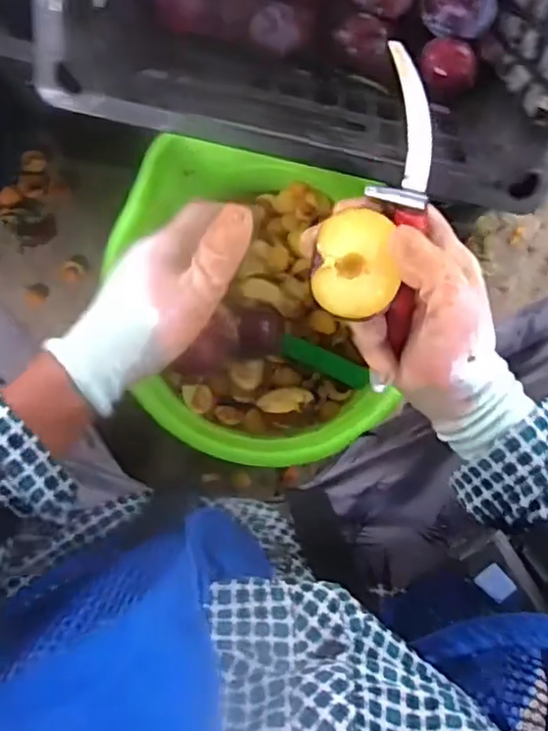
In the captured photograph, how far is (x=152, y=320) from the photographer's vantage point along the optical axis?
1.214 feet

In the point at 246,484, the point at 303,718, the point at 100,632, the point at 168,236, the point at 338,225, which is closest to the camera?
the point at 303,718

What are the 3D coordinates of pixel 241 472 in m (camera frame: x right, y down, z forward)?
(-0.039, 0.127, 0.767)

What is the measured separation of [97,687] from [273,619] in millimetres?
104

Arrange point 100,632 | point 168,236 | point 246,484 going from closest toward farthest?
point 100,632
point 168,236
point 246,484

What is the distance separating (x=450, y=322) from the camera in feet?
1.078

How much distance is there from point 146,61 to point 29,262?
12.39 inches

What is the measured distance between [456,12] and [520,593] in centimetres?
45.1

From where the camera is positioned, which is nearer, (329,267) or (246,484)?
(329,267)

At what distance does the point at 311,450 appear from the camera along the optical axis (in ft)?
1.768

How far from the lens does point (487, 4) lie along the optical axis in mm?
525

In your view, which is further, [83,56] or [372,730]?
[83,56]

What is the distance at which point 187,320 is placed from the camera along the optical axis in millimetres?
374

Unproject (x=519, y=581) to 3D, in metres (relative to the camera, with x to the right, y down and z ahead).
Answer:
(0.138, 0.122, 0.360)

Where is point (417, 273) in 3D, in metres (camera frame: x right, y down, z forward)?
(0.074, -0.047, 0.327)

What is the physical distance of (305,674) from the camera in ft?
0.955

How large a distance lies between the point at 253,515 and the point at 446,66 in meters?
0.400

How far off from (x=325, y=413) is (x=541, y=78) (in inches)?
12.80

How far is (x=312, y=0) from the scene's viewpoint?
0.537 meters

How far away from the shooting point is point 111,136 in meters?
0.794

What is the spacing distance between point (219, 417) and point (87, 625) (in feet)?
0.975

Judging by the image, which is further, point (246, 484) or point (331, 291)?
point (246, 484)

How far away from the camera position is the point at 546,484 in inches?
13.78
